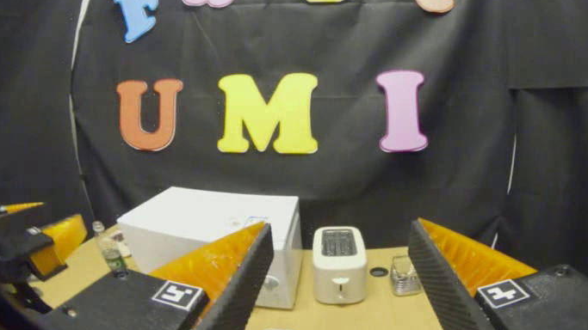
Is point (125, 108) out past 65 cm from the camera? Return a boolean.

True

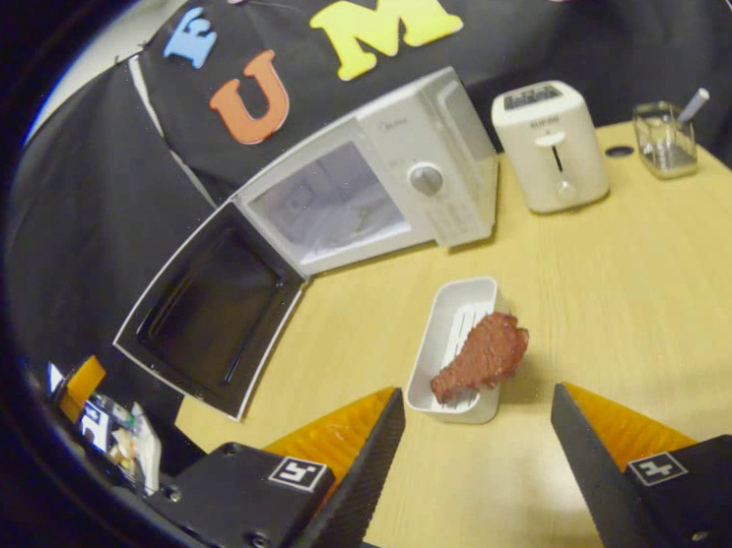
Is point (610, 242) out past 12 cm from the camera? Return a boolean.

True

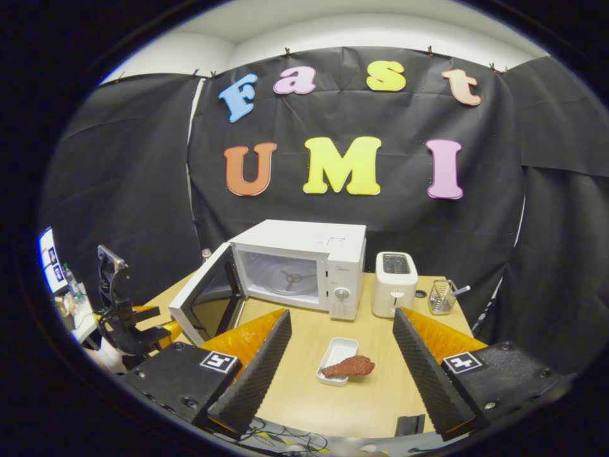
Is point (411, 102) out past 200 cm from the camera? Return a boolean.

False

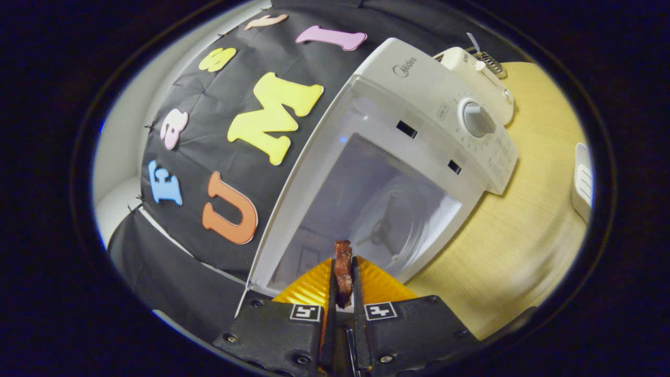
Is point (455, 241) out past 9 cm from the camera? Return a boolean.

True

